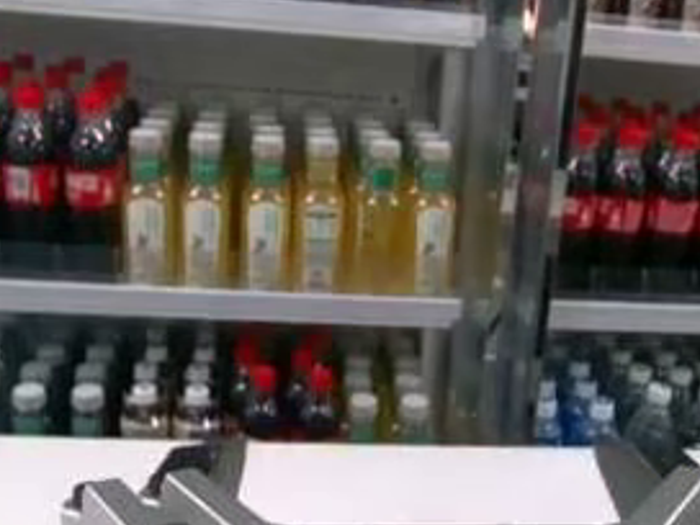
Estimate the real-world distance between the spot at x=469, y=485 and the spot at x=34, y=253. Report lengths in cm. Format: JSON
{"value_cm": 72.3}
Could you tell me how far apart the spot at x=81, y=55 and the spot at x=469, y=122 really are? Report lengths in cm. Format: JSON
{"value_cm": 61.4}
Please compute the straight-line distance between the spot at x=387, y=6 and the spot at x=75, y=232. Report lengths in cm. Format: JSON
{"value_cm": 47.4}
